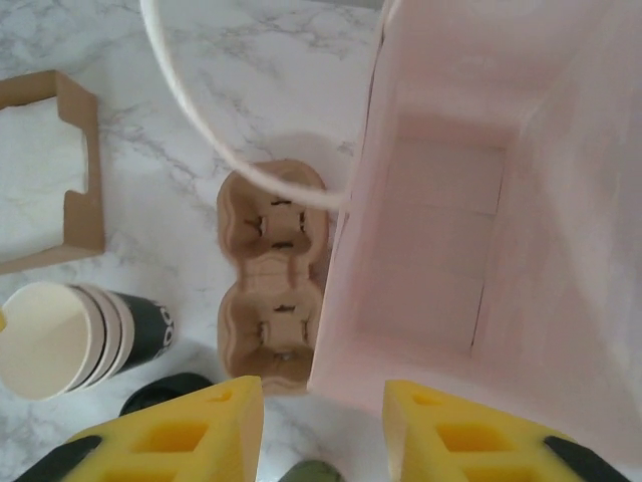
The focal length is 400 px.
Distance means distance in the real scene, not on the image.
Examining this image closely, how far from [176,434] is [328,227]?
11.92 inches

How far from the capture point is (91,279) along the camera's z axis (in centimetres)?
45.3

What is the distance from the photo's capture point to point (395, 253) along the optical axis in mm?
399

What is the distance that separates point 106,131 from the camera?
0.482 metres

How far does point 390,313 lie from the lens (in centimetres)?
39.0

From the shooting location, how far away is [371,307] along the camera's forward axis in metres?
0.394

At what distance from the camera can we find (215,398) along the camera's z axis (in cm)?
7.8

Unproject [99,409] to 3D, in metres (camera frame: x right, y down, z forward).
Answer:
(-0.241, 0.180, 0.426)

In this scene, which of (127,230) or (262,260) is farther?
(127,230)

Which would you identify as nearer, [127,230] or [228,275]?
[228,275]

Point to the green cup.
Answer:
(311,472)

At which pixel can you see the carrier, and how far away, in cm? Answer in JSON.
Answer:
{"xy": [273, 276], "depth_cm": 35.6}

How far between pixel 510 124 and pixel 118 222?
0.427 metres

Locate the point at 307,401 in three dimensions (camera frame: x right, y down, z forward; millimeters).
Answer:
(-13, 156, 391)

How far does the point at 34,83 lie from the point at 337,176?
1.216ft

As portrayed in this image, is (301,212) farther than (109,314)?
Yes

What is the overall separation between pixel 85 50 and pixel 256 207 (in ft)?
1.103

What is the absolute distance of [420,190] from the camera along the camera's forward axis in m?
0.404

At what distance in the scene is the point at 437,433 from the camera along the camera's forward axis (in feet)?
0.216
